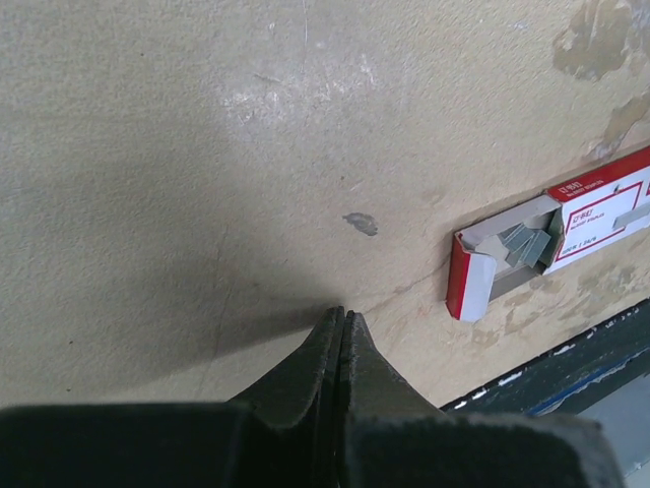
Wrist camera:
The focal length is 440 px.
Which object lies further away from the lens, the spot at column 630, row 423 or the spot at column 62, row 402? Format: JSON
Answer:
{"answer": "spot at column 630, row 423"}
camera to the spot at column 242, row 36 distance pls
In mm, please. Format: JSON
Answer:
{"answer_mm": 92}
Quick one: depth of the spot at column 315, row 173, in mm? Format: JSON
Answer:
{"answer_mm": 117}
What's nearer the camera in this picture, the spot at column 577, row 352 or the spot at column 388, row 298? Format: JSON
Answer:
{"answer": "spot at column 388, row 298"}
